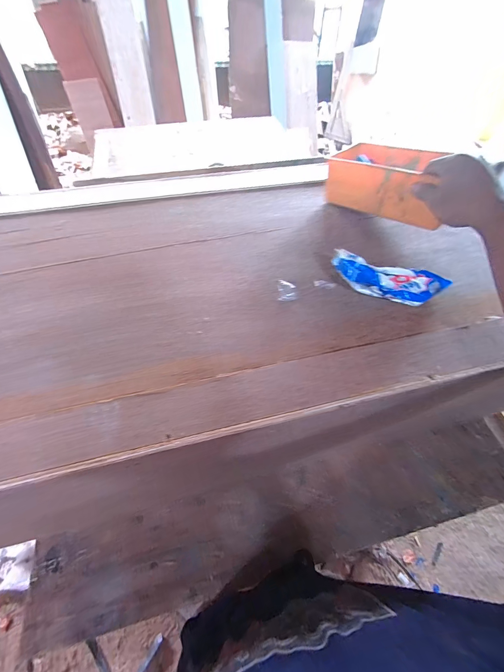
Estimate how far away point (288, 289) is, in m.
0.438
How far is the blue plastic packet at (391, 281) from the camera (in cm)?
43.0
